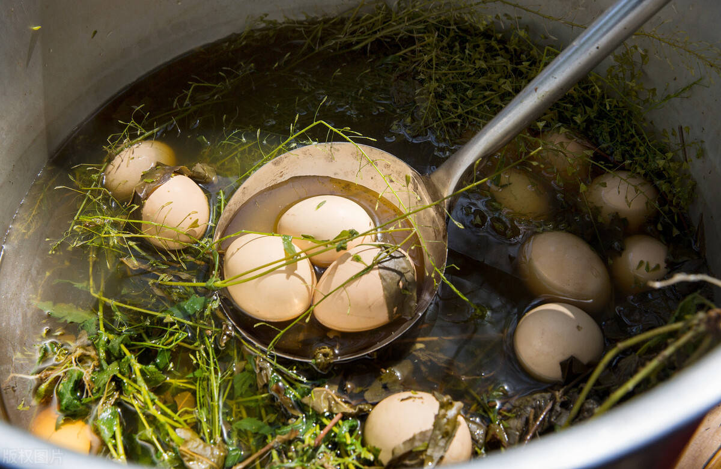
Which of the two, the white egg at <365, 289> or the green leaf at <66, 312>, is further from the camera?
The green leaf
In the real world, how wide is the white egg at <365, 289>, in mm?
41 mm
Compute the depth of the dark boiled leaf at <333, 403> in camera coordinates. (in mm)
326 mm
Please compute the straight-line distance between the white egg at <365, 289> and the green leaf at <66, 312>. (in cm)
18.0 cm
